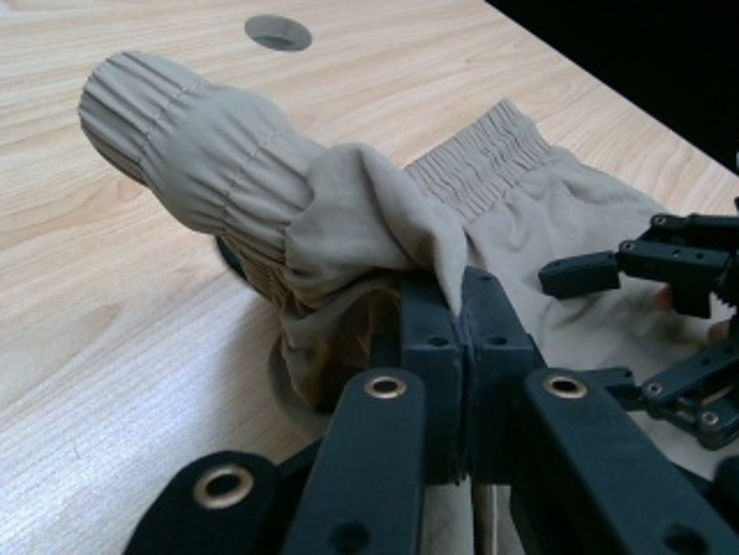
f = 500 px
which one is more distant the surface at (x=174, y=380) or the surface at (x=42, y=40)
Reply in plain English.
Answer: Of the surface at (x=174, y=380) and the surface at (x=42, y=40), the more remote from the camera is the surface at (x=42, y=40).
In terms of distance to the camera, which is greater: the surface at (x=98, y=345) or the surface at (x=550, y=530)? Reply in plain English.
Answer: Between the surface at (x=550, y=530) and the surface at (x=98, y=345), the one that lies farther from the camera is the surface at (x=98, y=345).
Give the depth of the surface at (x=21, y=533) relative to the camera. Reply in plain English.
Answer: The z-distance from the camera to the surface at (x=21, y=533) is 165 mm.
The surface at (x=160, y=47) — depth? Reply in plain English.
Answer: The z-distance from the camera to the surface at (x=160, y=47) is 336 mm.
